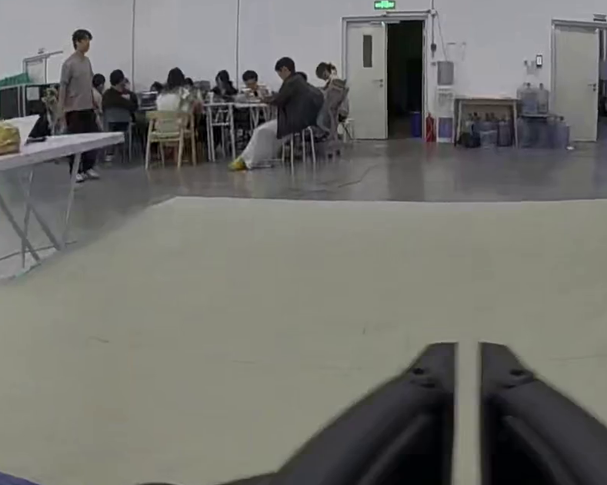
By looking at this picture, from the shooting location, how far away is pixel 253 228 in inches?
47.57

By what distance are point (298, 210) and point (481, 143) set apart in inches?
219.61

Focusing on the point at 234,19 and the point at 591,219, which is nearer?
the point at 591,219

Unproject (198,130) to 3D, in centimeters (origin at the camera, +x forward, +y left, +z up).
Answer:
(578.6, 147.0, 141.5)

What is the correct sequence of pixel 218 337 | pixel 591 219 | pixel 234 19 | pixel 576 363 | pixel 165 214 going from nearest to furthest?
pixel 576 363 < pixel 218 337 < pixel 591 219 < pixel 165 214 < pixel 234 19

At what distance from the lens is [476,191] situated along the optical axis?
3739 millimetres

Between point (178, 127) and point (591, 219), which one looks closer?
point (591, 219)

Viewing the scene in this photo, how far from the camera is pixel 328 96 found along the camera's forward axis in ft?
17.758

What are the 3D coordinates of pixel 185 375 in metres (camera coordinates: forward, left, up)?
(0.589, 0.168, -0.180)

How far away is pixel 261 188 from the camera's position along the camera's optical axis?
4.292 meters

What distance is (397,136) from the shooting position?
290.73 inches

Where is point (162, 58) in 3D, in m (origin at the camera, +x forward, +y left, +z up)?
(7.898, 2.920, 3.283)

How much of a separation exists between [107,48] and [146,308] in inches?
362.66

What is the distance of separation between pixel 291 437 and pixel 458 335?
29.0cm

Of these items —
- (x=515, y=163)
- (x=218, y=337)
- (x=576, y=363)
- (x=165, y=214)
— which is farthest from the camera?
(x=515, y=163)

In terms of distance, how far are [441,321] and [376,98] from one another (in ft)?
22.736

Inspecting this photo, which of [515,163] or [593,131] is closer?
[515,163]

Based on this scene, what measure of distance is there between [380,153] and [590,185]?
3.041 meters

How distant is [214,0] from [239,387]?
8.217 metres

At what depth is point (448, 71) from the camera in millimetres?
6364

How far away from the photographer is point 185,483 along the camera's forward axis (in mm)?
409

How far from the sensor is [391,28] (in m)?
6.803

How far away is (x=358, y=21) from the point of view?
6.677 meters
